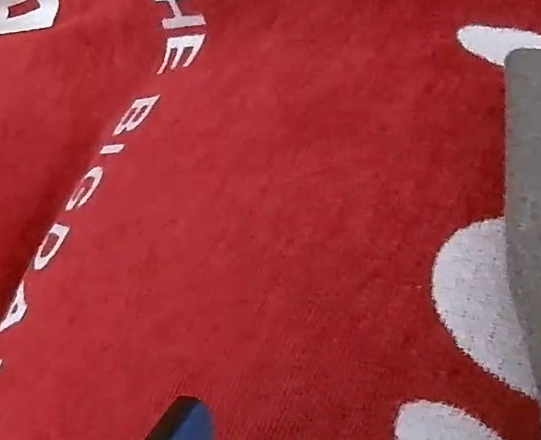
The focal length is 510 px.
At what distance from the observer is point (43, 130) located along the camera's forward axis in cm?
28.7

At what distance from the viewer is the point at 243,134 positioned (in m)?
0.211

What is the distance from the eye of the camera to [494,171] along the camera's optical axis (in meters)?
0.150

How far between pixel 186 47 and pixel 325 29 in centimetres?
8.9

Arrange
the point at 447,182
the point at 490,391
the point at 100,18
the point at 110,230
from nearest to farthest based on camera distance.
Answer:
1. the point at 490,391
2. the point at 447,182
3. the point at 110,230
4. the point at 100,18

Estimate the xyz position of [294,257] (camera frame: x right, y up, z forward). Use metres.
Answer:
(0.008, -0.012, 0.164)

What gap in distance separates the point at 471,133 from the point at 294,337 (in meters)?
0.089

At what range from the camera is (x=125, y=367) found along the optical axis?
0.566ft

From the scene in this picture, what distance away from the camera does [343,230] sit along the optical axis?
162 millimetres

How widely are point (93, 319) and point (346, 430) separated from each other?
0.381ft

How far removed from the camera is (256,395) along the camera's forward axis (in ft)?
0.470

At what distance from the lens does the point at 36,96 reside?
12.07 inches

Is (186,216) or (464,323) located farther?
(186,216)

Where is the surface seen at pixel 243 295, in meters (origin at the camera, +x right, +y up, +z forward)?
(-0.009, -0.024, 0.165)

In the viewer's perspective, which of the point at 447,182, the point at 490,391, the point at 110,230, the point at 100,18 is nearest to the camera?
the point at 490,391

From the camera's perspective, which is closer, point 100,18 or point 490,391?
point 490,391

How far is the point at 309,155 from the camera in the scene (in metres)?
0.187

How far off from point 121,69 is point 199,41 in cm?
5.7

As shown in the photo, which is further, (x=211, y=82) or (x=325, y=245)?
(x=211, y=82)

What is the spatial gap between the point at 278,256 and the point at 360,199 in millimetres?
33

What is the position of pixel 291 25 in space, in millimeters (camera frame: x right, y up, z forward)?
(6, 87, 217)

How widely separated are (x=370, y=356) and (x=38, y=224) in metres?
0.202

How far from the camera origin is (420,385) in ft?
0.408
